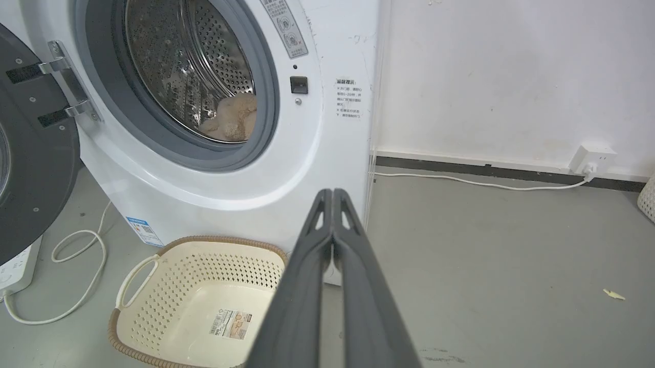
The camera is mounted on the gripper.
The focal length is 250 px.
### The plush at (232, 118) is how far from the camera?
61.4 cm

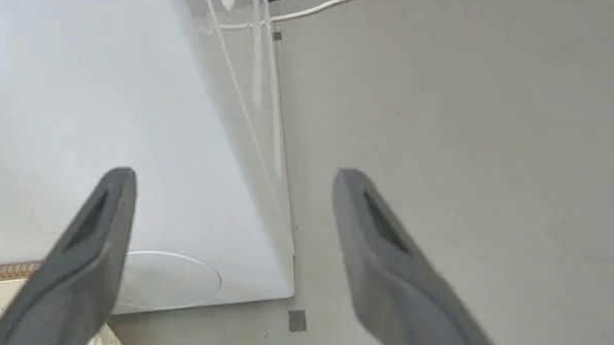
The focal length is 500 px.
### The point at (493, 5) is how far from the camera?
71.8 cm

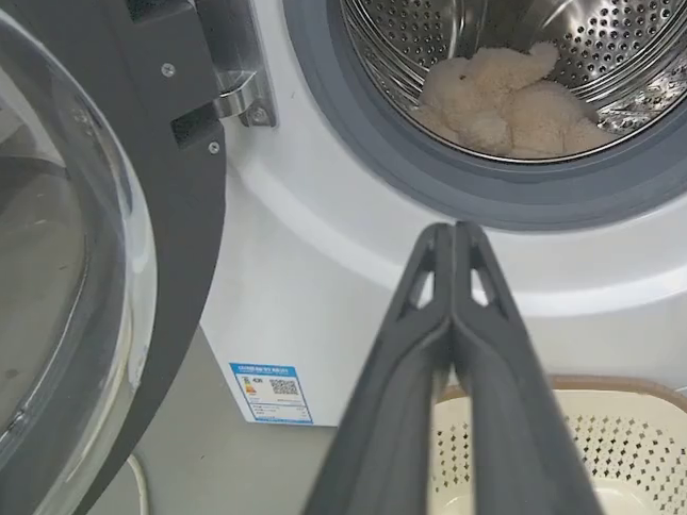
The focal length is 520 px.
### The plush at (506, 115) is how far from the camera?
52.8 cm

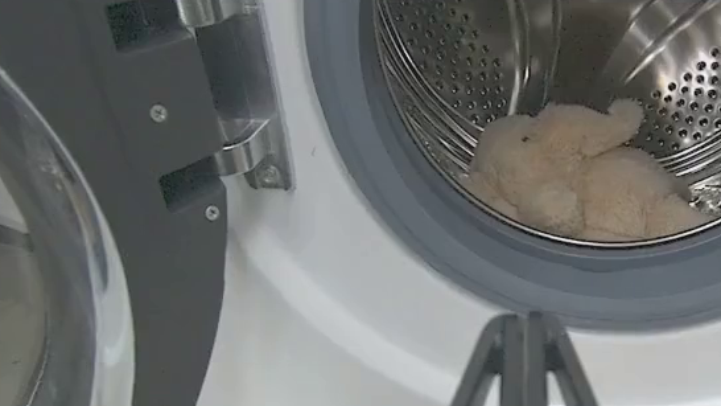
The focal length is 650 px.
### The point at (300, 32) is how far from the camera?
36.8 cm

